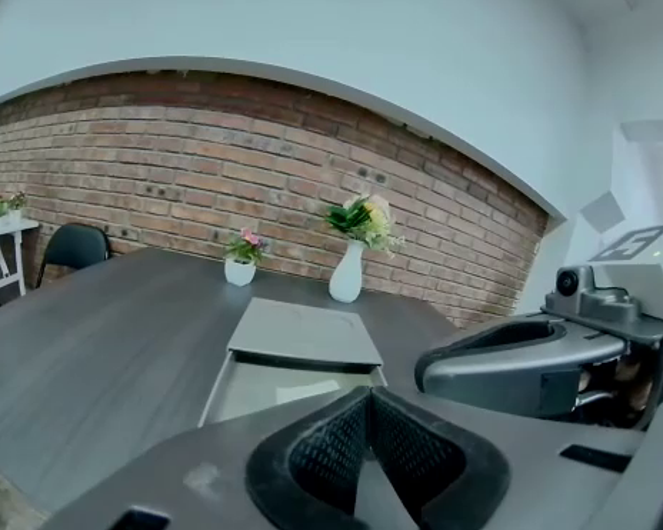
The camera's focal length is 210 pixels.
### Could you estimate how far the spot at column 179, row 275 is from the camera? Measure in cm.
The camera sees the spot at column 179, row 275 at a depth of 58.0cm.

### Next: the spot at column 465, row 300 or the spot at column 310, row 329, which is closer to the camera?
Weighing the spot at column 465, row 300 against the spot at column 310, row 329 for camera distance, the nearer is the spot at column 310, row 329.

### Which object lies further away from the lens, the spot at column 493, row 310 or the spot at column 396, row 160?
Comparing the spot at column 396, row 160 and the spot at column 493, row 310, the more distant object is the spot at column 493, row 310.

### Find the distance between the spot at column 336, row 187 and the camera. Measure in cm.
The depth of the spot at column 336, row 187 is 77.6cm.

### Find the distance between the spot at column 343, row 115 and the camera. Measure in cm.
From where the picture was taken, the spot at column 343, row 115 is about 71.4cm away.

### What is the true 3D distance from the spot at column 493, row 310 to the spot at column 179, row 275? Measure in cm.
The Euclidean distance from the spot at column 493, row 310 to the spot at column 179, row 275 measures 143.4cm.

